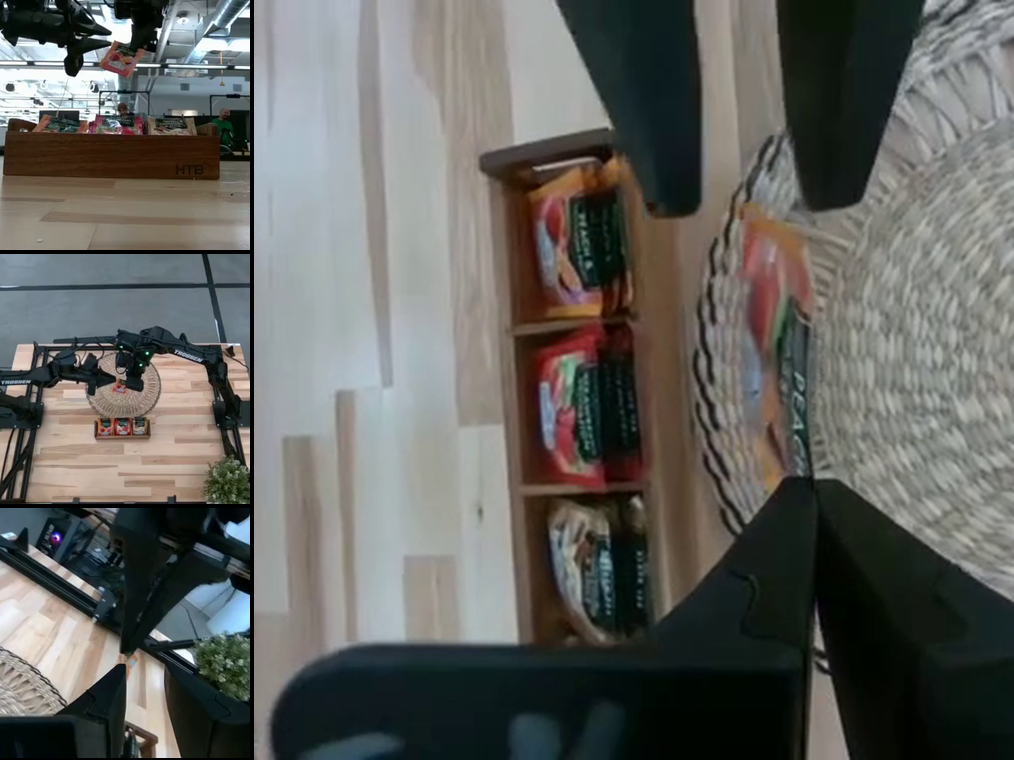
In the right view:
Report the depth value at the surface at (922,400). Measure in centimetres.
30.4 cm

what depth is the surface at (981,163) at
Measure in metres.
0.295 m

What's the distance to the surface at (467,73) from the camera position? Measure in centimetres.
41.9 cm

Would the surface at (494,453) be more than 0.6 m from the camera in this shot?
no

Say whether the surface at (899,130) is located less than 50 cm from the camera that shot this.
yes

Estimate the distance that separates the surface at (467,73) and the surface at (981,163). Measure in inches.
11.5 in

